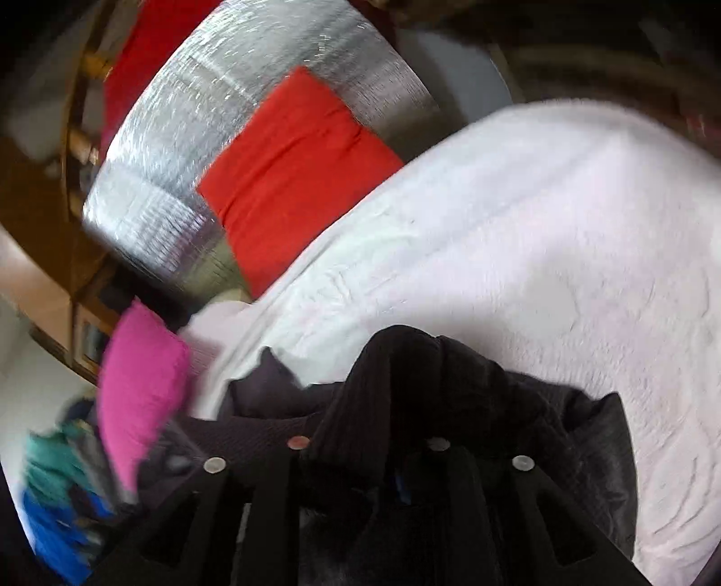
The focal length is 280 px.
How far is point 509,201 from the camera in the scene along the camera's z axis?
7.79 inches

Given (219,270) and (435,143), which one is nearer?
(435,143)

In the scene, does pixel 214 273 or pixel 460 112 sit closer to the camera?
pixel 460 112

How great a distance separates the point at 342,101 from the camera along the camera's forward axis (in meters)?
0.465

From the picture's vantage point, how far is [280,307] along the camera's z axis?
0.360 m

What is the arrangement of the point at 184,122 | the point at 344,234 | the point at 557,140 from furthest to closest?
the point at 184,122, the point at 344,234, the point at 557,140

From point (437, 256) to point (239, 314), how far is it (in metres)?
0.399

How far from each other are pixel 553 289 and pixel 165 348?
1.635ft

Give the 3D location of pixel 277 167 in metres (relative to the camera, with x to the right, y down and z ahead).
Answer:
(-0.168, -0.289, 0.459)

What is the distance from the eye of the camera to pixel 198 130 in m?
0.478

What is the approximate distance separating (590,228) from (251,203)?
0.551 meters

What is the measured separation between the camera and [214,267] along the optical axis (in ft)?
2.595

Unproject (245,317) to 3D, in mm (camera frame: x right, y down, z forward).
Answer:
(-199, 1, 431)

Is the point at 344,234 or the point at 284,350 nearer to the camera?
the point at 284,350

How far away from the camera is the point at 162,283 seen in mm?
772

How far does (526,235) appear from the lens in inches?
6.68

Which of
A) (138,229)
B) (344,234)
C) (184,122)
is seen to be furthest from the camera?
(138,229)

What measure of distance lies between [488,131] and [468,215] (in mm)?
192

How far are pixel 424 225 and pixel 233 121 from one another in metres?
0.586

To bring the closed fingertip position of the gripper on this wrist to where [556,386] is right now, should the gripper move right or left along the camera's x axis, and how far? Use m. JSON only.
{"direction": "right", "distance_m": 0.093}

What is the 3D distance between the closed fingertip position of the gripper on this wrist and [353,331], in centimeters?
11.2

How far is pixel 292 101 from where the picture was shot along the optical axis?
0.435m

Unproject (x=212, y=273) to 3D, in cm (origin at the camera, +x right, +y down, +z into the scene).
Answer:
(-50.2, -14.4, 80.5)

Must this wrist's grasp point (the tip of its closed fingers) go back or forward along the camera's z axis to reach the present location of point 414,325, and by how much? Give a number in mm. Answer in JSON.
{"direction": "forward", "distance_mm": 68}

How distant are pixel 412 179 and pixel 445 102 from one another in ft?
1.392

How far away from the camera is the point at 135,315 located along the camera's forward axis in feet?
1.486

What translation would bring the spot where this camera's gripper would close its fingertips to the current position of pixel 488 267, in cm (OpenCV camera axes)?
(8.6, -7.1, 5.0)
